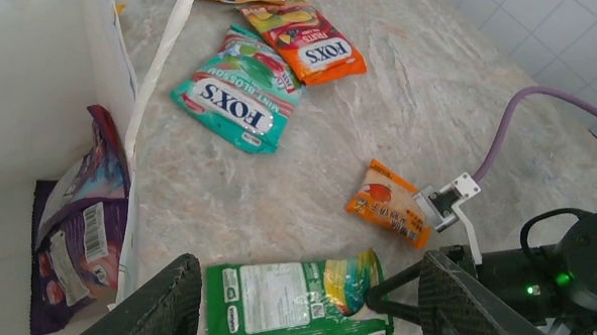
In gripper-forward terms, how far away is the orange-yellow packet located at (383,201) from the tips?
A. 30.0 cm
B. 15.1 cm
Answer: A
Vertical misalignment, gripper frame, to the green packet located at (287,319): how much and which way?
A. 22.9 cm up
B. 22.9 cm down
Answer: B
What's the along-axis gap between the gripper tips and the purple packet located at (80,211)?
A. 14.3 cm
B. 27.8 cm
Answer: A
Forward gap along the tool axis between gripper tips and the green packet located at (287,319)?
A. 46.8 cm
B. 27.7 cm
C. 79.1 cm
D. 16.4 cm
Answer: D
The orange-yellow packet located at (383,201) is on the left or the right of the end effector?
A. right
B. left
Answer: A
For alignment with the purple packet located at (80,211), would you move the gripper left or right?
A. left
B. right
Answer: A
